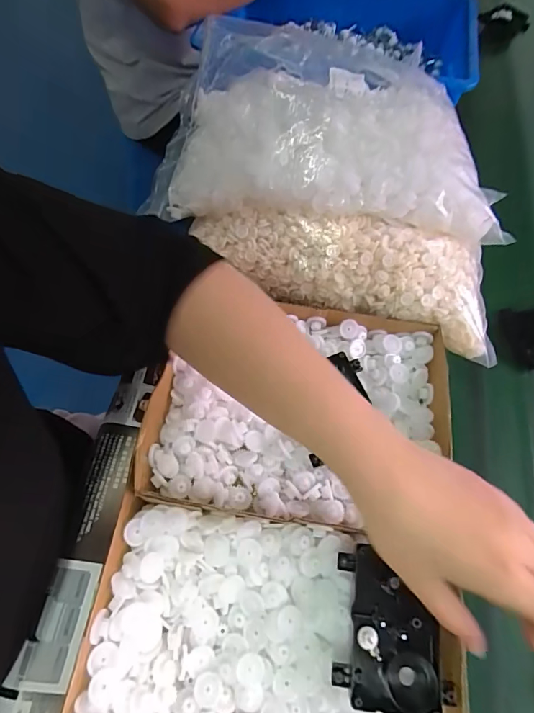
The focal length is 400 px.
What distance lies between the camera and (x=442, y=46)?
1.997ft

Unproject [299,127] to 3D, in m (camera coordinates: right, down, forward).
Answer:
(0.029, -0.211, 0.371)

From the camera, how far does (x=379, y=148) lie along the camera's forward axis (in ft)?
1.23

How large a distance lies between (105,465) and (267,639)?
20.1 centimetres

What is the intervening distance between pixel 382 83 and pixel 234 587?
1.733 feet

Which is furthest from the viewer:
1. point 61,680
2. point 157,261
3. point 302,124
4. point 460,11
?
point 460,11

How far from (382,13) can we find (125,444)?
0.66 m

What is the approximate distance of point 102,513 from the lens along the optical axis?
403 mm

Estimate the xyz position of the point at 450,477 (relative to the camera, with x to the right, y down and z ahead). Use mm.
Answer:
(108, 71, 238)

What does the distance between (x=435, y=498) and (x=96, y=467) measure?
0.971 feet

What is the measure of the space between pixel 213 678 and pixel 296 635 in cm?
6.8

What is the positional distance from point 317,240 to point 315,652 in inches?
13.64

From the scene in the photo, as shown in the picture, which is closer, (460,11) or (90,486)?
(90,486)

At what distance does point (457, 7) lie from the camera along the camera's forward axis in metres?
0.57

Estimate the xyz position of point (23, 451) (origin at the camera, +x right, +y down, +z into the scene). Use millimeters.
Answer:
(-225, 88, 372)

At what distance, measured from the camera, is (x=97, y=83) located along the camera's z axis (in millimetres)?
827

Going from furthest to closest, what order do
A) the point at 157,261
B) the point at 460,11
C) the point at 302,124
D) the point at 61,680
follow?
the point at 460,11, the point at 302,124, the point at 61,680, the point at 157,261

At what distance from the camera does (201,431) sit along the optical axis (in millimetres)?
367

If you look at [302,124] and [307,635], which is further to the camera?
[302,124]

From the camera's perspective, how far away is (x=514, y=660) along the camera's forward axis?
0.34m

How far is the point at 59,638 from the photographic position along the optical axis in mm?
315

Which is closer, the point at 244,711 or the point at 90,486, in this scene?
the point at 244,711

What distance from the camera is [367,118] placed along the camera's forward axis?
1.267 ft
